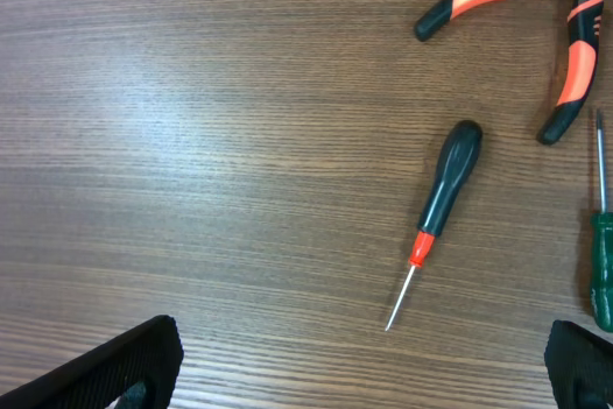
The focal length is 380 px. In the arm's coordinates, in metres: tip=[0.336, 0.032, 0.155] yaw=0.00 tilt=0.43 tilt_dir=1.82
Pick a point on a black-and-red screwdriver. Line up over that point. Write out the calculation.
Black-and-red screwdriver: at (460, 150)
Spot straight below the gripper: (391, 246)
Offset right in the picture ≈ 0.043 m
Offset up in the picture ≈ 0.063 m
Picture right, in the arm's axes = (cos(yaw), sin(yaw)) = (cos(0.00), sin(0.00)) = (1.000, 0.000)
Picture up, in the arm's axes = (-sin(yaw), cos(yaw)) = (0.000, 1.000)
Move = offset right × picture right + offset up × picture up = 0.043 × (1.000, 0.000) + 0.063 × (0.000, 1.000) = (0.043, 0.063) m
New position = tip + move = (0.336, 0.032) + (0.043, 0.063) = (0.379, 0.095) m
Distance to move = √(0.043² + 0.063²) = 0.076 m
Lined up already (within 0.02 m)? 0.076 ≥ 0.02, so no
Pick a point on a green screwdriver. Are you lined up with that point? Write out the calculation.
Green screwdriver: at (611, 291)
Spot straight below the gripper: (391, 246)
Offset right in the picture ≈ 0.133 m
Offset up in the picture ≈ -0.022 m
Picture right, in the arm's axes = (cos(yaw), sin(yaw)) = (cos(0.00), sin(0.00)) = (1.000, 0.000)
Picture up, in the arm's axes = (-sin(yaw), cos(yaw)) = (0.000, 1.000)
Move = offset right × picture right + offset up × picture up = 0.133 × (1.000, 0.000) + (-0.022) × (0.000, 1.000) = (0.133, -0.022) m
New position = tip + move = (0.336, 0.032) + (0.133, -0.022) = (0.469, 0.010) m
Distance to move = √(0.133² + (-0.022)²) = 0.135 m
Lined up (within 0.02 m)? 0.135 ≥ 0.02, so no
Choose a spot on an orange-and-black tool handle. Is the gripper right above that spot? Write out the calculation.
Orange-and-black tool handle: at (457, 7)
Spot straight below the gripper: (391, 246)
Offset right in the picture ≈ 0.042 m
Offset up in the picture ≈ 0.155 m
Picture right, in the arm's axes = (cos(yaw), sin(yaw)) = (cos(0.00), sin(0.00)) = (1.000, 0.000)
Picture up, in the arm's axes = (-sin(yaw), cos(yaw)) = (0.000, 1.000)
Move = offset right × picture right + offset up × picture up = 0.042 × (1.000, 0.000) + 0.155 × (0.000, 1.000) = (0.042, 0.155) m
New position = tip + move = (0.336, 0.032) + (0.042, 0.155) = (0.378, 0.187) m
Distance to move = √(0.042² + 0.155²) = 0.161 m
Lined up (within 0.02 m)? 0.161 ≥ 0.02, so no
